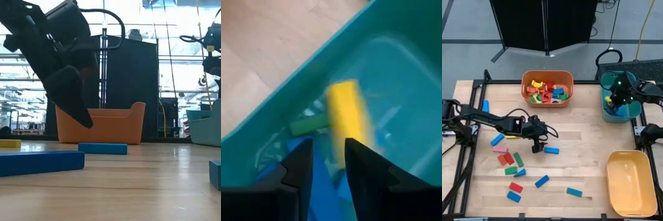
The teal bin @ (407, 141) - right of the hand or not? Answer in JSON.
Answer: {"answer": true}
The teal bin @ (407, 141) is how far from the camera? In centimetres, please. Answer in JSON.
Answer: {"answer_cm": 22.5}
